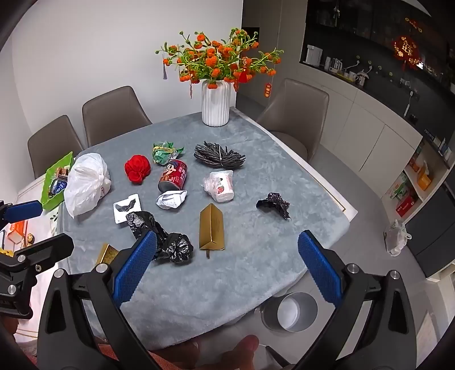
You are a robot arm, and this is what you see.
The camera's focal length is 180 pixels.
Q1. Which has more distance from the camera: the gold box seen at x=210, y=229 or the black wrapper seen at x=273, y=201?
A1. The black wrapper

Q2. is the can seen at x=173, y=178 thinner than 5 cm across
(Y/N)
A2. N

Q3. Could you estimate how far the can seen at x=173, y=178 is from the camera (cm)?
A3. About 43.7 cm

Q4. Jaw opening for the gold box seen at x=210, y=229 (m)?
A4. About 0.054 m

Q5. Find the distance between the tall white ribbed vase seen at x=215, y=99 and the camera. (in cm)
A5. About 62.2 cm

